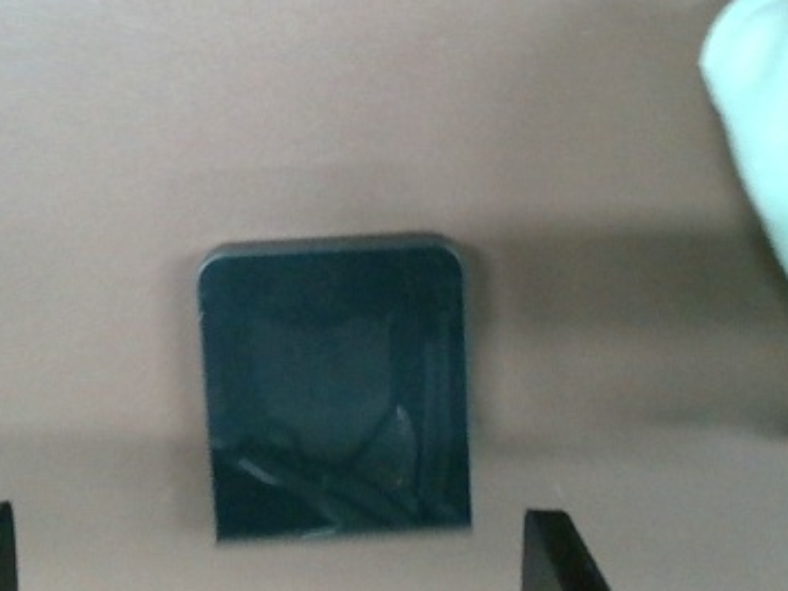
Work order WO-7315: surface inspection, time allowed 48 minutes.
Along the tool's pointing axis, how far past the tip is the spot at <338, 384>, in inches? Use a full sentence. In the pointing direction, the distance still to close between the jaws and the spot at <338, 384> is 3 inches.
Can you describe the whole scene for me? A dark, glossy, flat object with rounded upper corners and reflections on its face lies on a plain brownish-grey surface. Part of a pale mint object shows at the top right, and dark tips that are probably gripper fingers show at the bottom edge. The picture is somewhat blurry, with soft shadows on the right.
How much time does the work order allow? The work order allows 48 minutes.
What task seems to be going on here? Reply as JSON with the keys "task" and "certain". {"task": "possibly moving in to pick up the dark, glossy flat object", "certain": false}
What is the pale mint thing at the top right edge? It is a smooth, rounded pale mint object that is only partly in view, so I can't tell exactly what it is.
